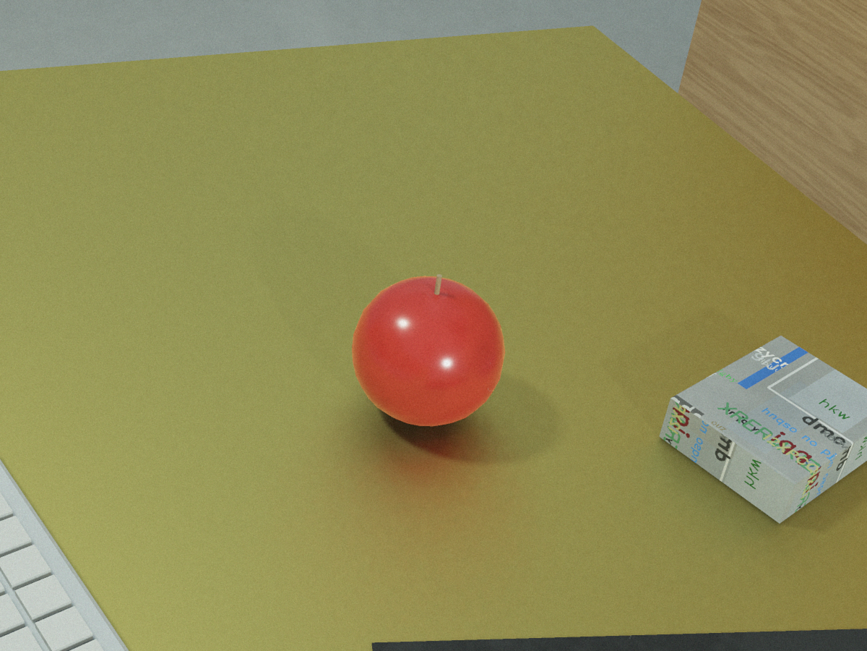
- From the camera, how far is the box at pixel (x=772, y=427)?
- 61.4 centimeters
- Camera-wise, the surface at (x=19, y=547) or the surface at (x=760, y=453), which is closer?
- the surface at (x=19, y=547)
- quick check: the surface at (x=63, y=560) or the surface at (x=758, y=540) closer to cam?
- the surface at (x=63, y=560)
- How far away does the surface at (x=631, y=391) sit from the point where this was shot?
- 66.8 centimeters
- Depth of the surface at (x=144, y=484) from the viewer?
- 56.9 centimeters
